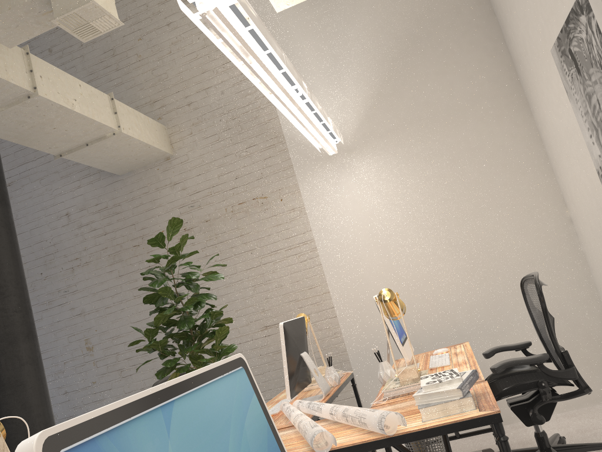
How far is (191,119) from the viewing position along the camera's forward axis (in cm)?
490

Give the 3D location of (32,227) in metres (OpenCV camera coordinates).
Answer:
(-2.72, -0.07, 5.28)

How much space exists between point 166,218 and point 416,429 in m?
3.58

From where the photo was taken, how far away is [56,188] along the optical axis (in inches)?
206

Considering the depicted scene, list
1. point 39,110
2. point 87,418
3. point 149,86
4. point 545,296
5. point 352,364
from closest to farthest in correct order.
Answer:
point 87,418, point 39,110, point 545,296, point 352,364, point 149,86

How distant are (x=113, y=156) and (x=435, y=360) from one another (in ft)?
10.4

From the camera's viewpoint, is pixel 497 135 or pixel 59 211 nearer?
pixel 497 135

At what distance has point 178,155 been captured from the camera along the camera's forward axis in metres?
4.91

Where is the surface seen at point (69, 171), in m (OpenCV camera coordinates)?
(-2.31, -0.62, 5.21)

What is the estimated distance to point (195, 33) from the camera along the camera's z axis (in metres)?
4.96

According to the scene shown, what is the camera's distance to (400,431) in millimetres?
1876

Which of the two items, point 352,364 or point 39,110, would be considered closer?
point 39,110

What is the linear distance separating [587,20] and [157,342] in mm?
2470

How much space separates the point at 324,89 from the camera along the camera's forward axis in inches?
181

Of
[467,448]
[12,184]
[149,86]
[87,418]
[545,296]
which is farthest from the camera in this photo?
[12,184]

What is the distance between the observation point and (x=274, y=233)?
15.1 ft

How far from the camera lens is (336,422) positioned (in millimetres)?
2308

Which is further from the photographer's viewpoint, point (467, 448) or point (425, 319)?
point (425, 319)

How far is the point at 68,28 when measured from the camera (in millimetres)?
2642

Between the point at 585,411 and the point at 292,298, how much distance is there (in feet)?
7.82

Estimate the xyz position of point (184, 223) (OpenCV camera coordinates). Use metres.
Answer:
(-1.08, -0.10, 4.84)

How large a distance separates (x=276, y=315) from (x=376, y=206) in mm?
1277

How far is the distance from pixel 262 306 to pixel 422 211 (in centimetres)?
160
